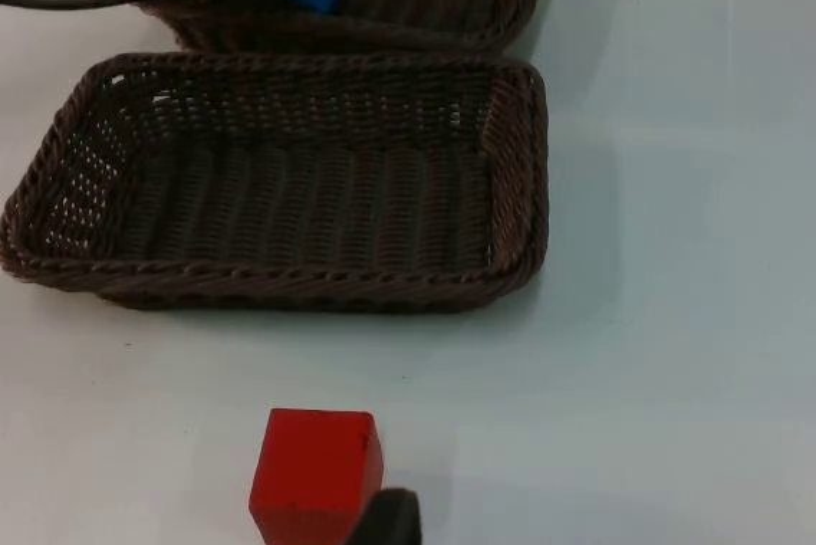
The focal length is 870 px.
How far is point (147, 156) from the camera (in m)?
0.57
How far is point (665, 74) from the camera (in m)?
0.64
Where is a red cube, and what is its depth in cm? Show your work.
Pixel: (321, 462)
Edge pixels: (254, 479), (380, 486)
Apparent size = √((380 − 254)² + (486 − 479)²) = 126 px
Real size ≈ 5.9 cm
Depth = focal length × real size ÷ apparent size = 870 × 5.9 ÷ 126 = 40.7 cm
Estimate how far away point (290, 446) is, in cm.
38.9
